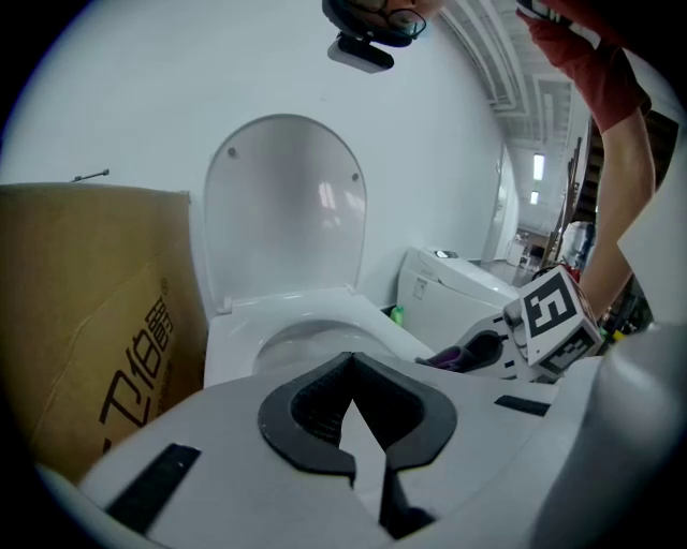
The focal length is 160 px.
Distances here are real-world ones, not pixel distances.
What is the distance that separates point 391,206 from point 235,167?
2.382 feet

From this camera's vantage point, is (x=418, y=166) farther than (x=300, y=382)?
Yes

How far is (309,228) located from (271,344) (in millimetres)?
258

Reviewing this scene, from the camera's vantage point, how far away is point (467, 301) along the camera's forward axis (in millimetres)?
559

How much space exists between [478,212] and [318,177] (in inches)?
59.09

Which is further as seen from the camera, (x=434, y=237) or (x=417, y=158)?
(x=434, y=237)

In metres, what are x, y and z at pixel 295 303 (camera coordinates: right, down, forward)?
(-0.114, 0.072, 0.363)

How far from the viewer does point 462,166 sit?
90.8 cm

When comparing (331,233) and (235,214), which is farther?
(331,233)

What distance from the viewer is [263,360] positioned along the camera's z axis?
25.5 cm

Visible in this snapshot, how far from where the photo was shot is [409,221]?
0.869 metres

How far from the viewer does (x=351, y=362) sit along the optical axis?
0.313ft

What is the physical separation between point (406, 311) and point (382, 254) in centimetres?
32.2

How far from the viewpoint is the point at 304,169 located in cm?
31.5

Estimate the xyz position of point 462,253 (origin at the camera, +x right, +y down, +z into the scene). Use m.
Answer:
(0.981, -0.165, 1.180)

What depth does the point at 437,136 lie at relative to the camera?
76.0cm

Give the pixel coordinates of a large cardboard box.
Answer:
(87, 312)

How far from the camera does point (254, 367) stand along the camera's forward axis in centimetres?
22.1
